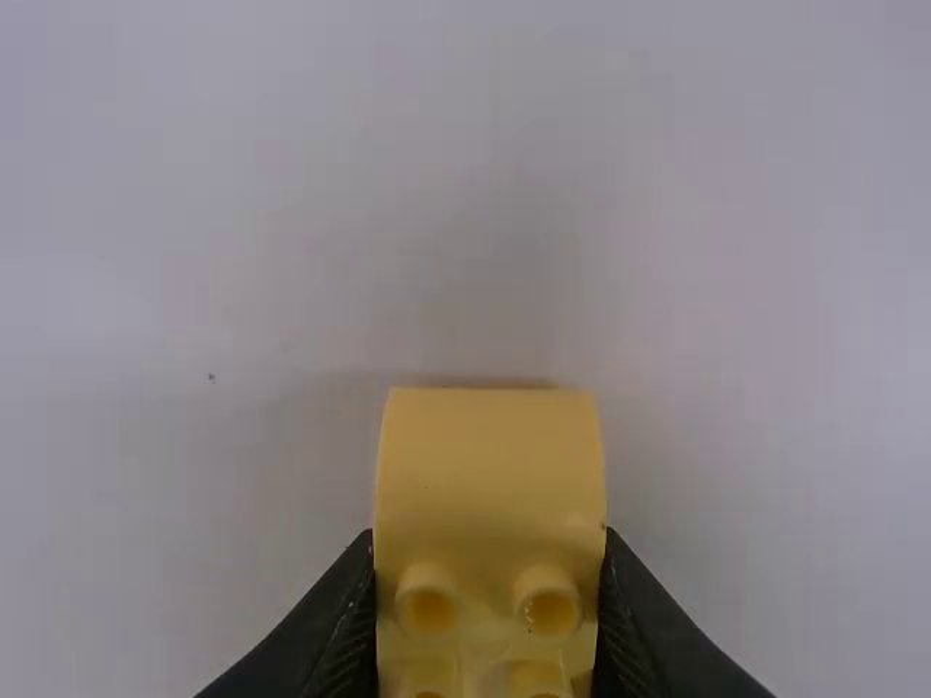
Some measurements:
Lining up with the yellow block at (x=490, y=466) — what's the left/right and up/down move for the gripper?
0.1 inches to the right, then 0.9 inches up
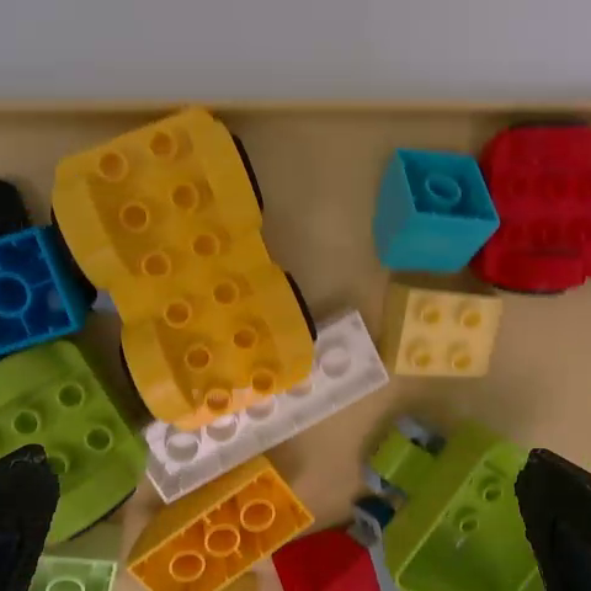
Lining up with the green block at (x=469, y=511) — what's the left/right and up/down move for the gripper?
3.1 inches to the right, then 3.8 inches down
